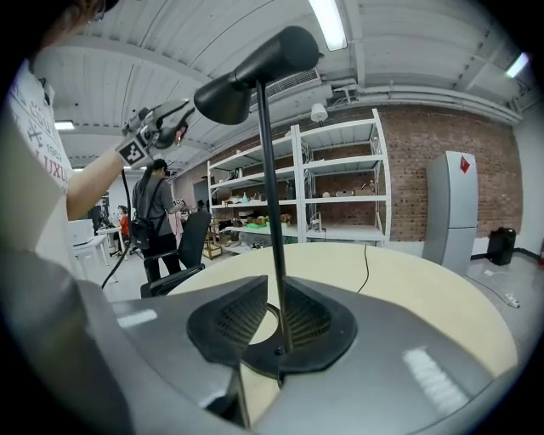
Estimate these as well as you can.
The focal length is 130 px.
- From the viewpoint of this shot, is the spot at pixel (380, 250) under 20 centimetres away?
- no
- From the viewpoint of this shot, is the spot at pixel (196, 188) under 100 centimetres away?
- no
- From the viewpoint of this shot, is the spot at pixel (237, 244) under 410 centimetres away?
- yes
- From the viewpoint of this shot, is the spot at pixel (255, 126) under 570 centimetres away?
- yes
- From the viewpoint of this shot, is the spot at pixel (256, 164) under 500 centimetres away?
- yes
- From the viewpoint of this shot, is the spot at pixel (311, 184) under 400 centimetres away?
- yes
